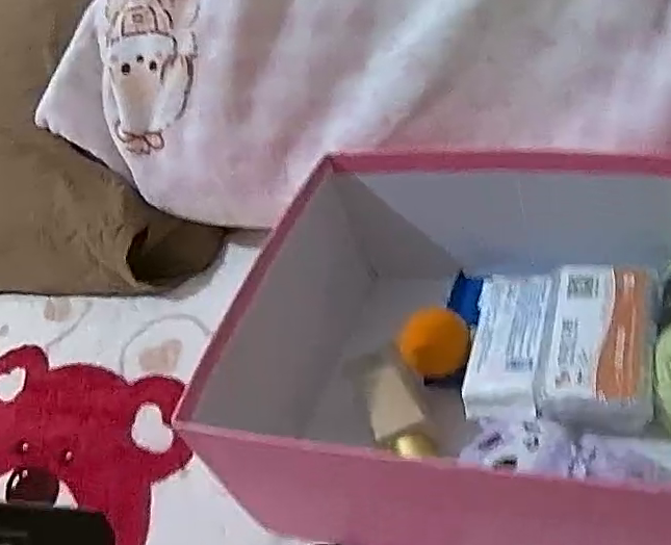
(1) Compute the depth of the filled box seen at (508,507) in camera coordinates.
Solution: I'd say 0.299 m.
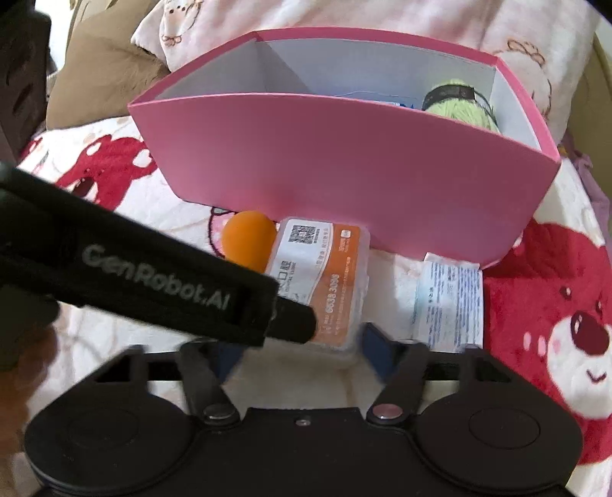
(2) Compute the depth of the beige cushion seen at (100,76) in camera coordinates.
Solution: I'd say 0.369 m.
